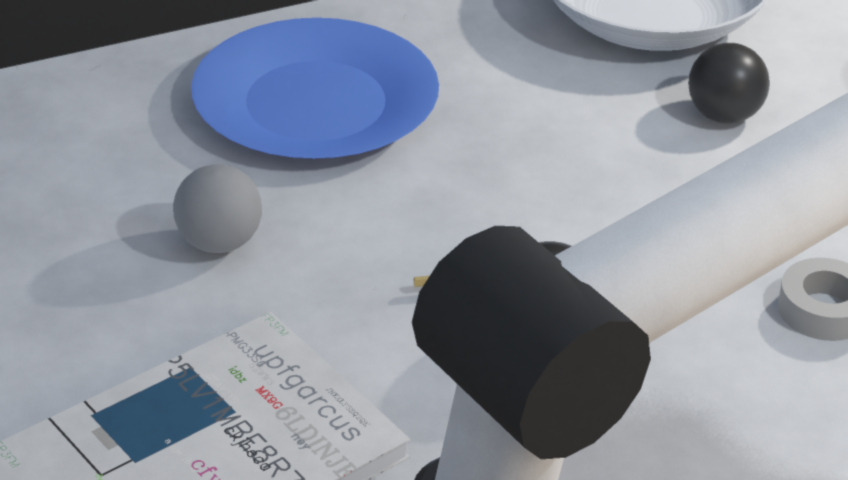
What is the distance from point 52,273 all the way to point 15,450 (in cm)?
17.4

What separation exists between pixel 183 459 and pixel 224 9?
70.1cm

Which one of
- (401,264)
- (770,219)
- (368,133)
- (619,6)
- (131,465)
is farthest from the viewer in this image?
(619,6)

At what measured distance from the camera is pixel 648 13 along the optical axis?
59.26 inches

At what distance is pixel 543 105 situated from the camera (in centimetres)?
141.4

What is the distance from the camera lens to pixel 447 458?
0.696 metres

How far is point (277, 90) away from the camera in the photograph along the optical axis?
1415 millimetres

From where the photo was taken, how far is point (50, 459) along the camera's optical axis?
110.9 centimetres

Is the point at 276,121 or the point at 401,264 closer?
the point at 401,264

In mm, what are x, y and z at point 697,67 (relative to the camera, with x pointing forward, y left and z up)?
(1379, -190, 120)

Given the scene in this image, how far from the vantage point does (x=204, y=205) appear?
1240 mm

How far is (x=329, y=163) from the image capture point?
1.355 m

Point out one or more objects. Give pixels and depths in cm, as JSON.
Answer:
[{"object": "plate", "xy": [315, 87], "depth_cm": 141.9}]

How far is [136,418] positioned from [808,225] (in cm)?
53.7

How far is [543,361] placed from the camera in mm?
638

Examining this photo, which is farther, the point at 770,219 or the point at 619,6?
the point at 619,6

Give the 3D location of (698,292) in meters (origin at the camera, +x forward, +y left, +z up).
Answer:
(0.685, -0.095, -0.018)

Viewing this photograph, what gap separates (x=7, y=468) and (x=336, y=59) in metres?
0.460
